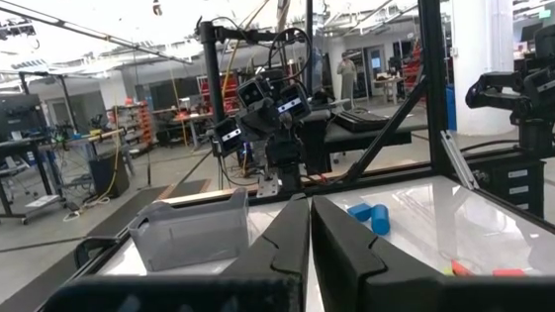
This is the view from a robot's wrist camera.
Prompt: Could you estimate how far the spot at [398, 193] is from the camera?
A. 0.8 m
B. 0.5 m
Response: B

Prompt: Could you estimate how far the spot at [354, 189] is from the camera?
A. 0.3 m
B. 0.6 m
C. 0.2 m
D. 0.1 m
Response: B

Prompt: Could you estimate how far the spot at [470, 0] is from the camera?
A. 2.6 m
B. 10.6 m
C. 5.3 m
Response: A

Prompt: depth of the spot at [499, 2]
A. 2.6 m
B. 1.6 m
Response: A

